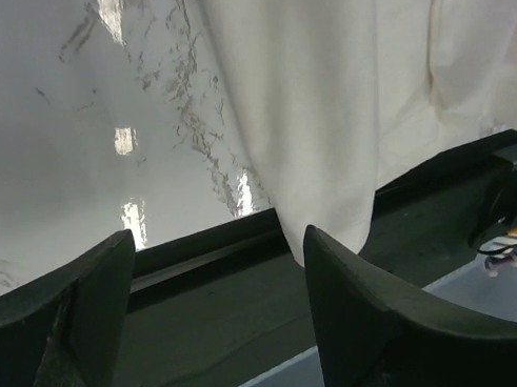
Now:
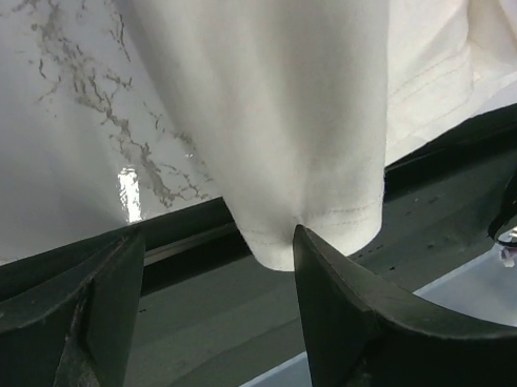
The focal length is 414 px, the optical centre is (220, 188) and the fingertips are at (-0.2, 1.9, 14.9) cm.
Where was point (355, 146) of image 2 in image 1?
[359, 173]
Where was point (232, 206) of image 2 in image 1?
[279, 215]
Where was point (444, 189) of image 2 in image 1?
[428, 207]
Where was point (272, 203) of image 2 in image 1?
[306, 212]
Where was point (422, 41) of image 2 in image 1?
[400, 101]
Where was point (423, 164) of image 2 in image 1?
[411, 187]
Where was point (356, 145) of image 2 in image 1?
[360, 173]
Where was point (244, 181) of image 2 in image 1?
[287, 197]
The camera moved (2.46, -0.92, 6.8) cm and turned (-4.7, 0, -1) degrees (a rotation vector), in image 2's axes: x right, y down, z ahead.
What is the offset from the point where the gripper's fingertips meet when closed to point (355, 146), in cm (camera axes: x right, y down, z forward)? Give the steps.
In image 1: (359, 173)
Lens distortion: small
With the camera's turn undone = (359, 173) rotated by (4.7, 0, 1) degrees = (360, 141)
Shift in x = 360 − 355 = 5 px, too small to triangulate
Depth by eye ≈ 13.1 cm
Right of the camera = (x − centre x) × depth / focal length = (355 − 220) × 13.1 / 414 = 4.3 cm
Down from the camera = (y − centre y) × depth / focal length = (146 − 188) × 13.1 / 414 = -1.3 cm
From the fingertips = (right, down, depth) − fingertips = (4.3, -1.3, 13.1) − (-0.2, 1.9, 14.9) = (4.5, -3.2, -1.8) cm
Between the fingers? no
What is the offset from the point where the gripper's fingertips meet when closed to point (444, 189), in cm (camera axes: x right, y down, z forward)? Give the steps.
In image 1: (428, 207)
Lens distortion: small
With the camera's turn undone = (428, 207) rotated by (4.7, 0, 1) degrees = (428, 177)
Shift in x = 428 − 444 = -16 px
Pixels from centre = 428 − 220 = 208 px
Depth = (focal length × move right − pixels from centre × move ahead) / shift = (414 × 2.46 − 208 × 6.8) / (-16) = (1018.44 − 1414.4) / (-16) = -395.96 / (-16) = 24.7 cm
Right of the camera ≈ 13.6 cm
Down from the camera ≈ 0.1 cm
From the fingertips = (right, down, depth) − fingertips = (13.6, 0.1, 24.7) − (-0.2, 1.9, 14.9) = (13.8, -1.8, 9.8) cm
Between the fingers? no
